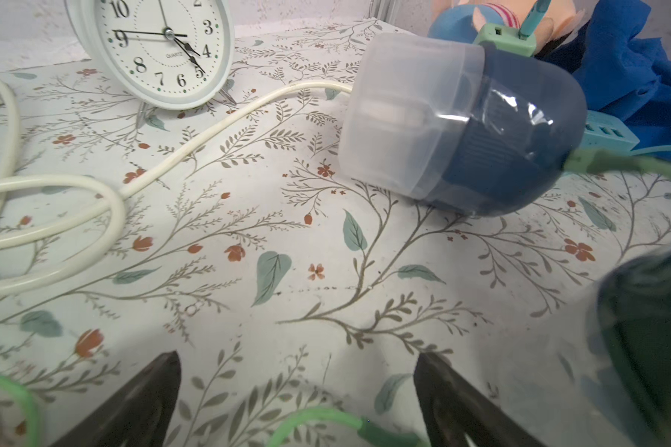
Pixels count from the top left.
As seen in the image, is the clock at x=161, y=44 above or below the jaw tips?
The clock at x=161, y=44 appears above the jaw tips in the image.
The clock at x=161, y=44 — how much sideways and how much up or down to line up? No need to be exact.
That's 0.10 m left and 0.11 m up.
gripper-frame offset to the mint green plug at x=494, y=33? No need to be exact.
You'd move 0.15 m right, 0.12 m up and 0.18 m forward.
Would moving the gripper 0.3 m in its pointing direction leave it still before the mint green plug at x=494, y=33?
No
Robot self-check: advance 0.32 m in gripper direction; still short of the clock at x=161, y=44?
No
